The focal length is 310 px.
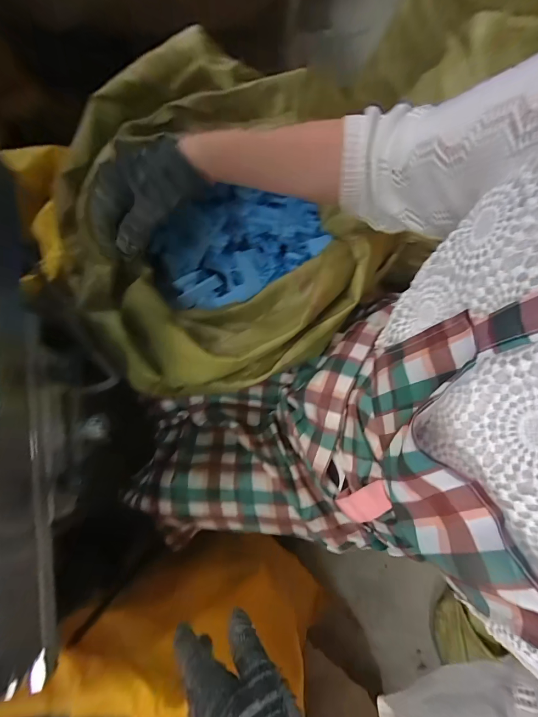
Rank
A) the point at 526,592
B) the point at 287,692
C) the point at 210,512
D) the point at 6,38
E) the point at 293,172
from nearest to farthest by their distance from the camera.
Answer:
the point at 526,592 → the point at 287,692 → the point at 293,172 → the point at 210,512 → the point at 6,38

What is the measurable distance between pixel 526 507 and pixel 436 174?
10.09 inches

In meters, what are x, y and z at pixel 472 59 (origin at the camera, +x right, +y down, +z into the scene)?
(0.477, -0.700, 0.759)

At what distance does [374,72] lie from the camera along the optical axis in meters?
1.126

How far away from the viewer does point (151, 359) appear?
16.08 inches

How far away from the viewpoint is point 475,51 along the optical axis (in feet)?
2.436

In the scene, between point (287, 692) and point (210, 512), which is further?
point (210, 512)

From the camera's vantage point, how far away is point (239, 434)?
47.9 centimetres

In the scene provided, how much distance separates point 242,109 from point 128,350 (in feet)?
1.140

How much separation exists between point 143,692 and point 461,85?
4.230ft

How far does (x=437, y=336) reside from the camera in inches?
9.31

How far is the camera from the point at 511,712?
0.238 meters

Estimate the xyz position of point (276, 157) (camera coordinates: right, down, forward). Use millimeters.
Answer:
(7, -197, 315)

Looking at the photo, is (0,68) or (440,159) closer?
(440,159)

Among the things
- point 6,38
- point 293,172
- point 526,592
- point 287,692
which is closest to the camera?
point 526,592

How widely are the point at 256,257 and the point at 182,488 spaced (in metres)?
0.444

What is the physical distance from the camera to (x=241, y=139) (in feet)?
0.964

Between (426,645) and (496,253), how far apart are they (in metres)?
1.213

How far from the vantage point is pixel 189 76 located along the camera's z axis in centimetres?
40.9

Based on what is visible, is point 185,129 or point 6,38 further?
point 6,38

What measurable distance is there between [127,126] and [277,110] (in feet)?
0.712

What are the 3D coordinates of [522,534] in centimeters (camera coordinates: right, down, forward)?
(15.1, 10.5, 18.3)

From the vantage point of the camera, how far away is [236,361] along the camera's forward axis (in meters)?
0.351
